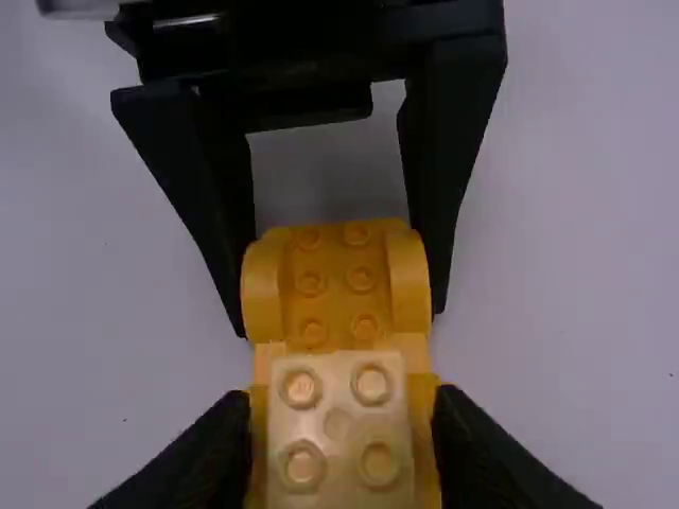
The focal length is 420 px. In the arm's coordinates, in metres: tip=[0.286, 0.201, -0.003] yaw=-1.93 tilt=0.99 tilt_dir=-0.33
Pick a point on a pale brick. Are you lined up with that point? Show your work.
Pale brick: pixel (337, 425)
Where the gripper would land if lowered straight down: (344, 413)
Gap right in the picture ≈ -0.001 m
Gap up in the picture ≈ -0.003 m
Picture right, in the arm's axes = (cos(yaw), sin(yaw)) = (cos(-1.93), sin(-1.93)) = (-0.352, -0.936)
Picture up, in the arm's axes = (-sin(yaw), cos(yaw)) = (0.936, -0.352)
Move = gap right · picture right + gap up · picture up = -0.001 · (-0.352, -0.936) + (-0.003) · (0.936, -0.352) = (-0.002, 0.002) m
Goal = tip + move = (0.286, 0.201) + (-0.002, 0.002) = (0.284, 0.203) m
Length of the move = √((-0.002)² + 0.002²) = 0.003 m
Lined up (within 0.02 m)? 0.003 < 0.02, so yes
